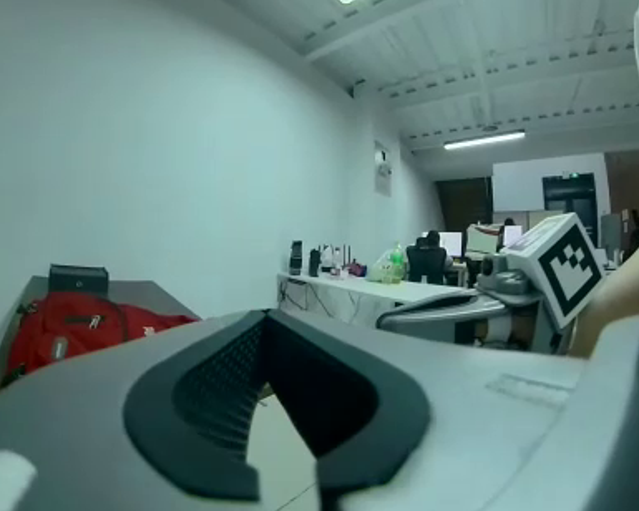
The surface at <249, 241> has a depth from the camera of 1.63 m.
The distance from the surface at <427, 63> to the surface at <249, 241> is 2.67 m.
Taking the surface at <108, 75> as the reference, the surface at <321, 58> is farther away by 1.37 m.
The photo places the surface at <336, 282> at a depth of 1.71 m.
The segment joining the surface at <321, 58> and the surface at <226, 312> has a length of 2.52 m.
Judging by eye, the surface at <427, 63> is 2.25 m from the camera.
